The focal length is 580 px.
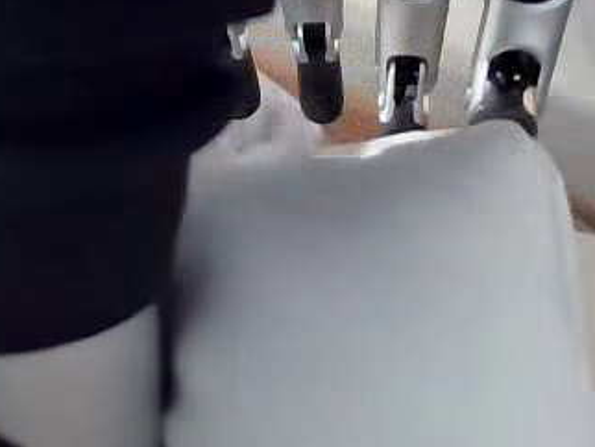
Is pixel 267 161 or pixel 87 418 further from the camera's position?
pixel 267 161

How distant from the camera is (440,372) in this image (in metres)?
0.082

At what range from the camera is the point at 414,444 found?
0.079 meters

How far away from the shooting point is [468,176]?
0.093 metres

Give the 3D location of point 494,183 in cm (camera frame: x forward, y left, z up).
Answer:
(9.3, -3.2, 0.7)

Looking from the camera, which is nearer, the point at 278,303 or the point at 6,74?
the point at 6,74

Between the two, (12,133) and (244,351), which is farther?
(244,351)

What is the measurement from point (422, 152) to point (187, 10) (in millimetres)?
52

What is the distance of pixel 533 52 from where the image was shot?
0.131 m

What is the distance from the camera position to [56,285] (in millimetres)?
63

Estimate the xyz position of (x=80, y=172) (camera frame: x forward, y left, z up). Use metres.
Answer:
(0.057, 0.021, 0.005)

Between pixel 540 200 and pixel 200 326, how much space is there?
59mm

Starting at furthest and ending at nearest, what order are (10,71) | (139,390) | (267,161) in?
(267,161) → (139,390) → (10,71)

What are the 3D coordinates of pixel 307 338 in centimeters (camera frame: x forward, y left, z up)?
(8.2, -0.2, -1.6)

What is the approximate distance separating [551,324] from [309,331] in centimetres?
3.9

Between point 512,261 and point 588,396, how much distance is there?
26mm

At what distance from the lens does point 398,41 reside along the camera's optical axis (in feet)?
0.544

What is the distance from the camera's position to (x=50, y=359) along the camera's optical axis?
0.065 metres

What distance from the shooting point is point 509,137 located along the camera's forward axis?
3.92 inches

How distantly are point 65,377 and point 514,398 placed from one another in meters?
0.060

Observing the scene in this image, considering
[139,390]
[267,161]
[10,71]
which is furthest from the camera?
[267,161]

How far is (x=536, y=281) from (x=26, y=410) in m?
0.072

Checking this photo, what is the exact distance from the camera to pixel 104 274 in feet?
0.212
